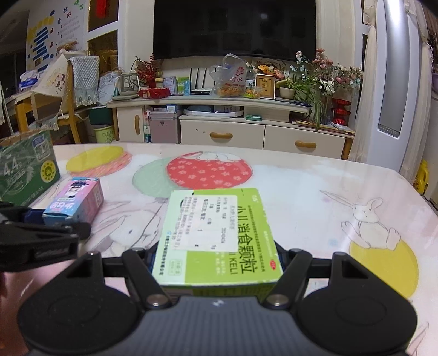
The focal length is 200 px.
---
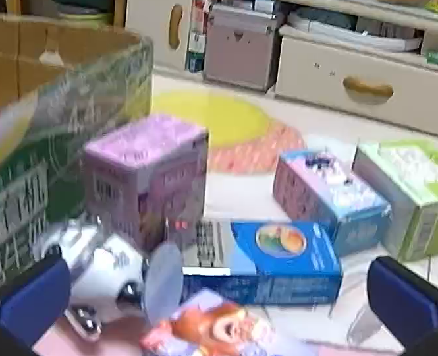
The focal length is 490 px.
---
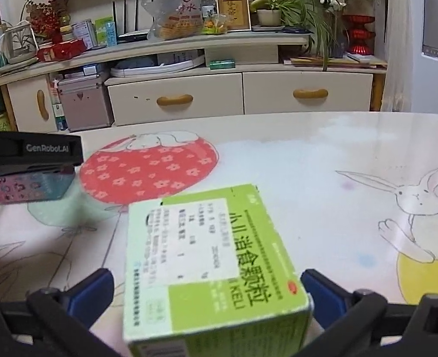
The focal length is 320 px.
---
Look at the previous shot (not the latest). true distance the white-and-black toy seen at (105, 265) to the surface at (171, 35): 1.337 metres.
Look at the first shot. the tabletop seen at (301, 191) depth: 0.268 metres.
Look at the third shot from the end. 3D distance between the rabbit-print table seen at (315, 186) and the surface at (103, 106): 1.674 metres.
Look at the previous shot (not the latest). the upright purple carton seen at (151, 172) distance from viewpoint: 0.265 metres.
